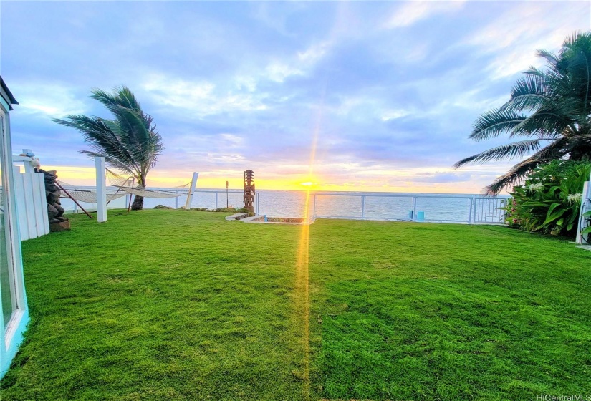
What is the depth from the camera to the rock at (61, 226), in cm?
449.2
